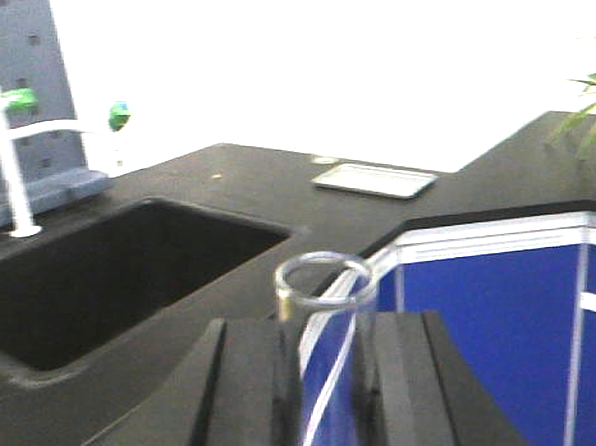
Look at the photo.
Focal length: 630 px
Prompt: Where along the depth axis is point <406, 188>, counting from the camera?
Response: Approx. 1.26 metres

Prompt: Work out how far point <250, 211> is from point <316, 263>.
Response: Approx. 1.11 metres

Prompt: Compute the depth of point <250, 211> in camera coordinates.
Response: Approx. 1.22 metres

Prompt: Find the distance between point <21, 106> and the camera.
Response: Approx. 1.13 metres

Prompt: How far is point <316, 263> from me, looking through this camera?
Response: Approx. 0.12 metres

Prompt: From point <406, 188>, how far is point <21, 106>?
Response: Approx. 0.73 metres

